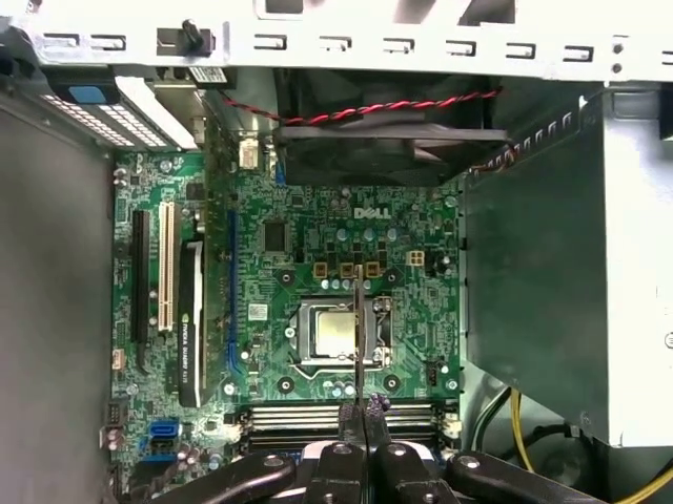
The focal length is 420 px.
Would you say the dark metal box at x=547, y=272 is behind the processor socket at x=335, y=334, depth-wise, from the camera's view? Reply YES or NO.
NO
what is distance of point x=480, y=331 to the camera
28.7 centimeters
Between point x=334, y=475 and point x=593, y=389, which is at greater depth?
point x=593, y=389
